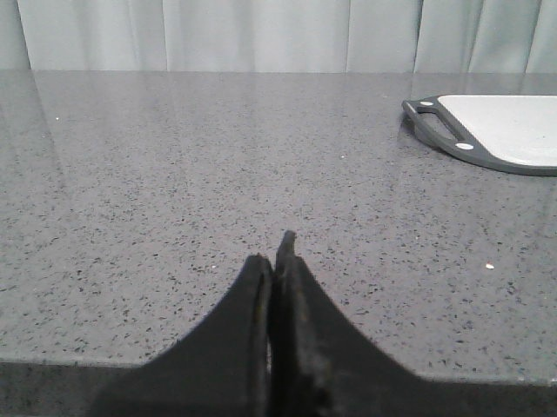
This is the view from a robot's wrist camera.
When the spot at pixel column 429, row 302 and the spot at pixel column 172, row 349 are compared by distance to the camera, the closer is the spot at pixel column 172, row 349.
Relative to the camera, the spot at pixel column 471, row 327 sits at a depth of 0.204 m.
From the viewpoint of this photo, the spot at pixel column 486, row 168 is 0.370 m away.
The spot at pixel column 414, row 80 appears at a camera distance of 0.683 m.
